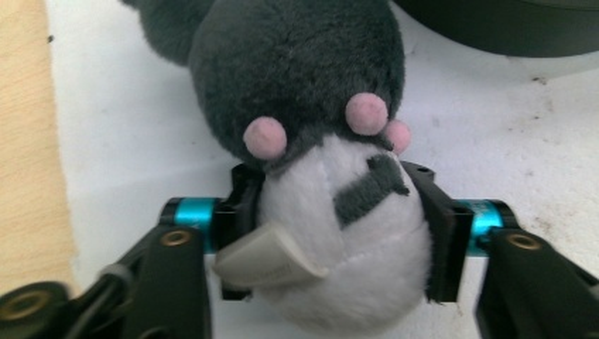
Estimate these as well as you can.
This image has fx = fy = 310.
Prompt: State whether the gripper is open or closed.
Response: Closed around an object

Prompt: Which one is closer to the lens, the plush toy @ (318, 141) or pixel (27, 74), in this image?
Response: The plush toy @ (318, 141).

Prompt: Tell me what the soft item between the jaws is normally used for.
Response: It is normally used for playing with or cuddling.

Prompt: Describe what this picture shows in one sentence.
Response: A dark grey and white plush toy with small pink parts sits between the black jaws of a gripper, above a white surface with a light wooden area at the left.

